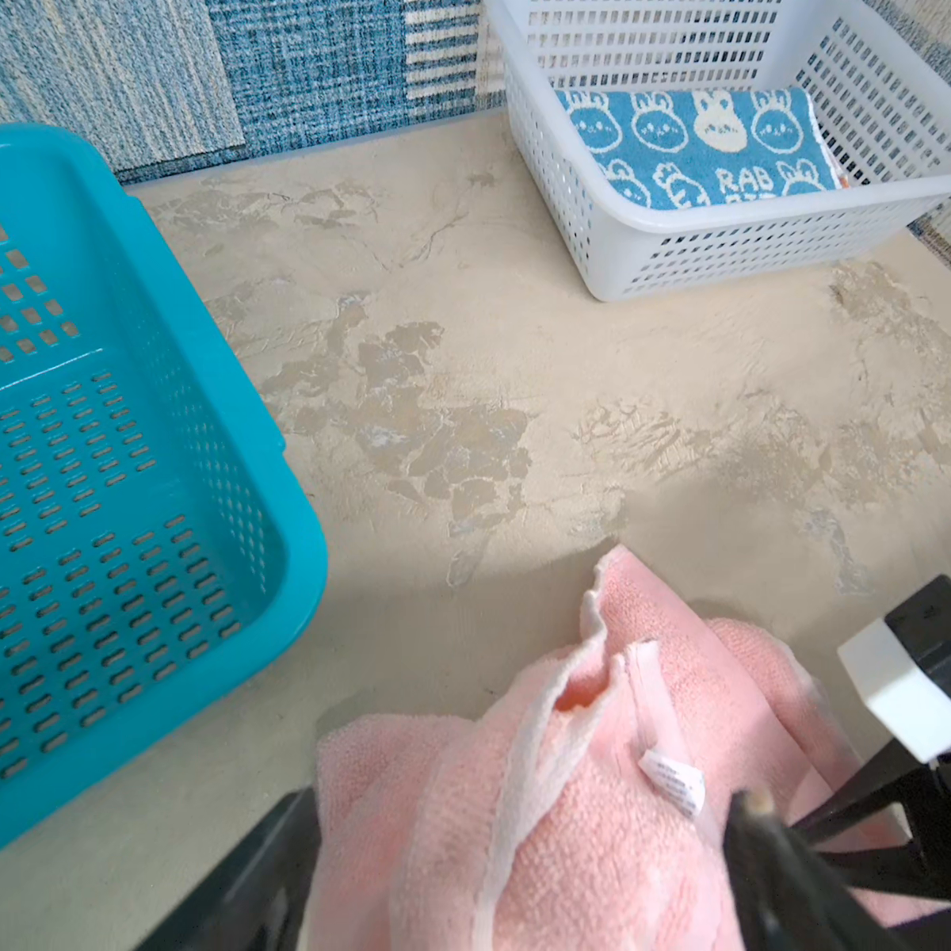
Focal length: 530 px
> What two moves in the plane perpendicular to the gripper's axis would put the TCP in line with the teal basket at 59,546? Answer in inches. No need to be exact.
To center the teal basket at 59,546 on the tool axis, the gripper moves 9 in to the left and 3 in down.
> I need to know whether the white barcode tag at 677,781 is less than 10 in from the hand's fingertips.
Yes
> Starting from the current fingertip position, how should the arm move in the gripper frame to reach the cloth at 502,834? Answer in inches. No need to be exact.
Expressed in the hand's own frame, the displacement to the cloth at 502,834 is 0 in to the left, 3 in down and 1 in forward.
